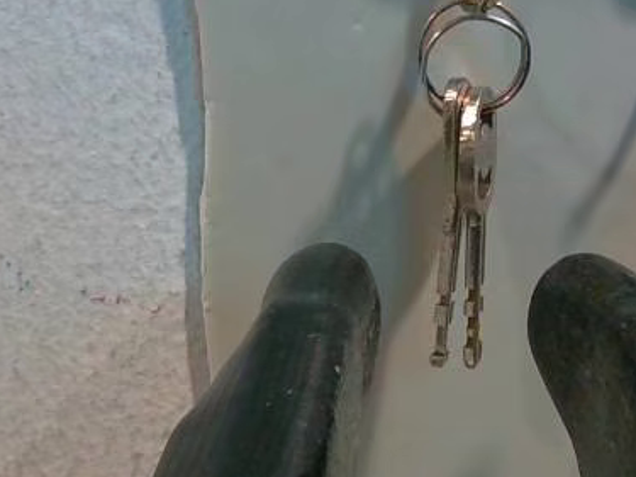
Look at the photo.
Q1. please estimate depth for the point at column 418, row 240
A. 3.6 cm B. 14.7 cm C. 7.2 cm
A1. B.

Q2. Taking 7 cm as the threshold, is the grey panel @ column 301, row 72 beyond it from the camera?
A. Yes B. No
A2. A.

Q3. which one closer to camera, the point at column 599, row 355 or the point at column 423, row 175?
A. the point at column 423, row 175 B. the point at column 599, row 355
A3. B.

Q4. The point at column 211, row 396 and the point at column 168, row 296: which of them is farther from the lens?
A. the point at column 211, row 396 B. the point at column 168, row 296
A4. B.

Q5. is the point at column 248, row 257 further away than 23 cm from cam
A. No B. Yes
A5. A.

